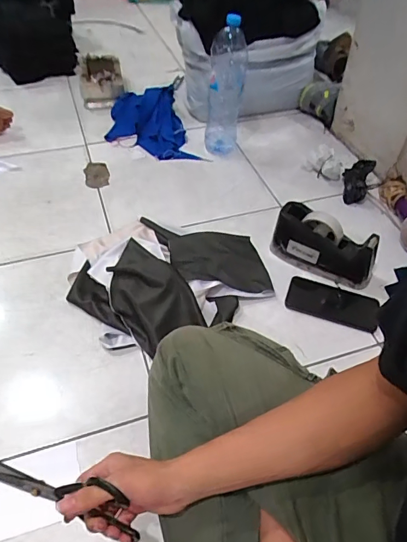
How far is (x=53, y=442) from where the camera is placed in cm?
62.7

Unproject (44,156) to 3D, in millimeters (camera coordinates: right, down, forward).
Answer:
(-417, -299, 1112)

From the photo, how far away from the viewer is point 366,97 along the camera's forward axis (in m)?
1.040

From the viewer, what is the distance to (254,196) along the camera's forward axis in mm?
1004

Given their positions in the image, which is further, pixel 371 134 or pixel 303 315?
pixel 371 134

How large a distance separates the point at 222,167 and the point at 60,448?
75.4 centimetres

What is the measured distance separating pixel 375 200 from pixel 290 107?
0.399 meters

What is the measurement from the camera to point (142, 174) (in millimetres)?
1062

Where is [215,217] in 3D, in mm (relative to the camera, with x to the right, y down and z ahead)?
(27, -122, 965)

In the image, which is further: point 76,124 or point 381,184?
point 76,124

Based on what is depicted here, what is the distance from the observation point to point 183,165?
1.089m

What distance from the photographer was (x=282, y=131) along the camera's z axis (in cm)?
119.7

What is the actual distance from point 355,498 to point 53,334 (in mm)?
531

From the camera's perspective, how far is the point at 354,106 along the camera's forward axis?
1.061 metres

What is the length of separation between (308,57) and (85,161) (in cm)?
68.5

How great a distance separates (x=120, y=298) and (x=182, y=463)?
13.43 inches

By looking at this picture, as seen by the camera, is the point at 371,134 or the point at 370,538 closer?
the point at 370,538

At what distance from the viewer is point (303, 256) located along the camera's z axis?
0.834 metres

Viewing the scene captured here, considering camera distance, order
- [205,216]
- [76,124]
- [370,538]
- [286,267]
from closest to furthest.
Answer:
[370,538], [286,267], [205,216], [76,124]

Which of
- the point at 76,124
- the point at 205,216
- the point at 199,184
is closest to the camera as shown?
the point at 205,216

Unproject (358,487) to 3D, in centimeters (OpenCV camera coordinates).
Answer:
(16.8, 23.5, 46.2)

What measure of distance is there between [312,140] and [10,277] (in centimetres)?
87.5

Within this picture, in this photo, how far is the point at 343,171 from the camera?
108.6 cm
